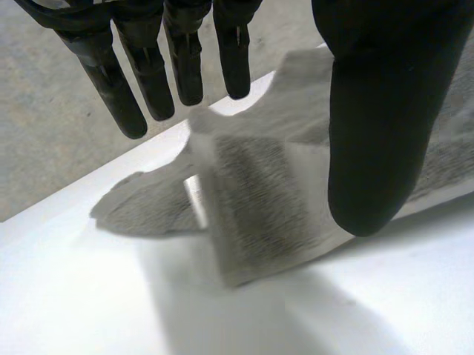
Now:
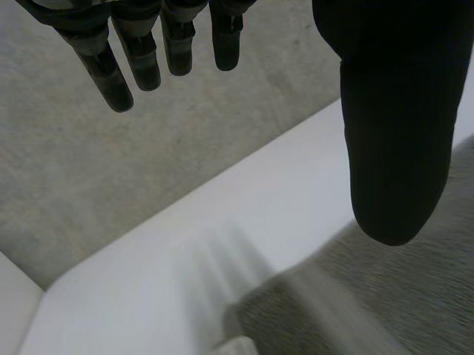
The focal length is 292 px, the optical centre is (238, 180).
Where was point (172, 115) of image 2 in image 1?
[81, 88]
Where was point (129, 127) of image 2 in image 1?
[34, 96]
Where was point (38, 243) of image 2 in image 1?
out of view
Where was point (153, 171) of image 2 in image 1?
[62, 143]
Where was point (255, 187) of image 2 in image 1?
[156, 155]
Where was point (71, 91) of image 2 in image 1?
out of view
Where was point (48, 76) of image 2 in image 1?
out of view
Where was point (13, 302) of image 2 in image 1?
out of view
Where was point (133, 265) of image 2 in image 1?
[30, 228]
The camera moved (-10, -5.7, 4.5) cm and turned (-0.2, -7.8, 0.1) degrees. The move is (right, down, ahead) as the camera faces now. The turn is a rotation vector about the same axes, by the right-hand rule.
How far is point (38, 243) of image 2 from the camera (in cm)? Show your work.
Match in image 1: out of view, so can't triangulate
Depth ~ 51.8 cm
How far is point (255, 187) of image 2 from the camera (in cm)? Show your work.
Match in image 1: (156, 155)
Lens distortion: small
With the camera's turn undone = (156, 155) rotated by (0.2, 7.8, -0.1) degrees = (197, 155)
Disparity in x = 197 - 255 = -58 px
Pixels from centre = 197 - 238 = -41 px
Depth = (focal length * move right - pixels from centre * move ahead) / disparity = (292 * (-10) - (-41) * 4.5) / (-58) = (-2920 - (-184.5)) / (-58) = -2735.5 / (-58) = 47.2 cm
